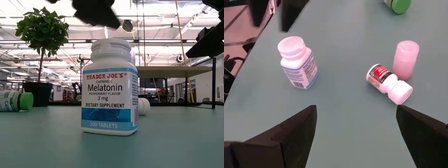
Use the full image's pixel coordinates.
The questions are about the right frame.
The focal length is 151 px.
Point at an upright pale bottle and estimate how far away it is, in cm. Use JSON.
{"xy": [406, 58], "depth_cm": 22.4}
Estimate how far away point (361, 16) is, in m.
0.41
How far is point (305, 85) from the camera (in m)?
0.26
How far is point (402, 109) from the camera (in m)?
0.10
